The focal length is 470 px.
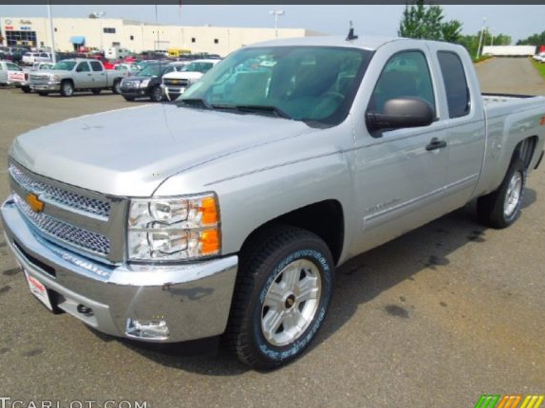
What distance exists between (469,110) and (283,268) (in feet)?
8.41

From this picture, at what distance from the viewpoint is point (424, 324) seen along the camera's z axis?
130 inches

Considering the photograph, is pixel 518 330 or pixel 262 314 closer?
pixel 262 314

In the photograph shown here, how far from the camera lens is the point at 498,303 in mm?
3648

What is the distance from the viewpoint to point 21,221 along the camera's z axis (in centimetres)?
286

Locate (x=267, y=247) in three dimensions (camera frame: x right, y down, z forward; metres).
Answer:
(-0.03, 0.23, 2.55)

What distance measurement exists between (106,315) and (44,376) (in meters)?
0.79

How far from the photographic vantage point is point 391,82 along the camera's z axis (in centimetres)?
340

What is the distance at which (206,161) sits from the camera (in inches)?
89.7

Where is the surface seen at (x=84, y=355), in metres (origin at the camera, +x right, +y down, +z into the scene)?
(-1.13, 0.92, 2.83)

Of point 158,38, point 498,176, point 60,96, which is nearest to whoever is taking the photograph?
point 498,176

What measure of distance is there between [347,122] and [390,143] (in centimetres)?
44

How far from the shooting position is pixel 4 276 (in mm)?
3789

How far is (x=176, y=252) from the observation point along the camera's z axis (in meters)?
2.17

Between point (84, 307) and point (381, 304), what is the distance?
2.15m

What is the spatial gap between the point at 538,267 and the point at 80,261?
397 cm

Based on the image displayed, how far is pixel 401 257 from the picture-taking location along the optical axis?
14.6 feet

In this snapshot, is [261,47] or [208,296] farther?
[261,47]

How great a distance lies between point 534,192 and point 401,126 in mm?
5134

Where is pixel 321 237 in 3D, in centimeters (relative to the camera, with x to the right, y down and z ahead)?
(32, 22, 312)

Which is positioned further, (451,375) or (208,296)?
(451,375)

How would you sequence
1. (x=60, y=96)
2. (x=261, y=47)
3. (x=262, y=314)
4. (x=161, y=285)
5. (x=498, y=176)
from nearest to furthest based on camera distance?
(x=161, y=285), (x=262, y=314), (x=261, y=47), (x=498, y=176), (x=60, y=96)

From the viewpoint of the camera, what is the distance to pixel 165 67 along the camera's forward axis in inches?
885
